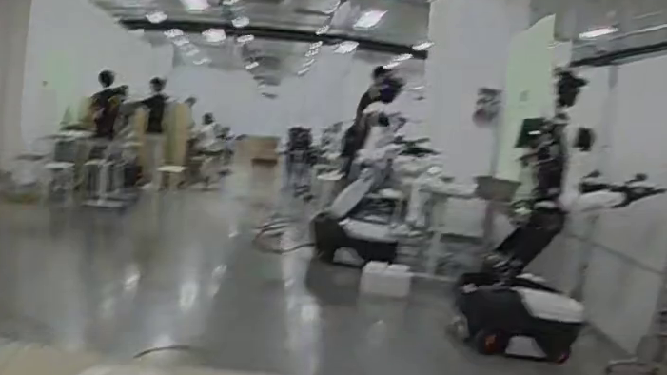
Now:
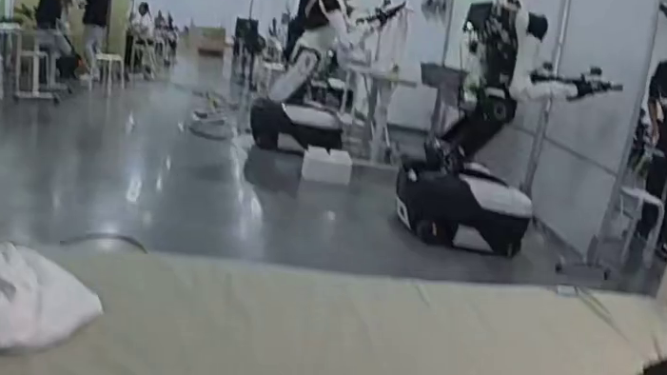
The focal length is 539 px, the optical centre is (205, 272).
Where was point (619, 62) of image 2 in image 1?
[662, 162]
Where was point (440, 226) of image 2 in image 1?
[495, 336]
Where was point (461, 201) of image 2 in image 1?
[516, 312]
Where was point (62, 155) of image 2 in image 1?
[122, 263]
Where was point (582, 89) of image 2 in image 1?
[628, 196]
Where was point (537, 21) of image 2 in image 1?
[584, 134]
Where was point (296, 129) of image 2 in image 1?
[356, 243]
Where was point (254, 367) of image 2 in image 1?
out of view
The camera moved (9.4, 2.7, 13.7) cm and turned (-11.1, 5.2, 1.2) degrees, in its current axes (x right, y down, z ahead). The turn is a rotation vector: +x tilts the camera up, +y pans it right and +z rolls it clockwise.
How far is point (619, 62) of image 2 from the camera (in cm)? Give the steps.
Match in image 1: (662, 162)
Lens distortion: too large to triangulate
Estimated depth: about 217.0 cm
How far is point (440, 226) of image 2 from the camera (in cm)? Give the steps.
Match in image 1: (495, 336)
Lens distortion: too large to triangulate
Estimated depth: about 250.5 cm
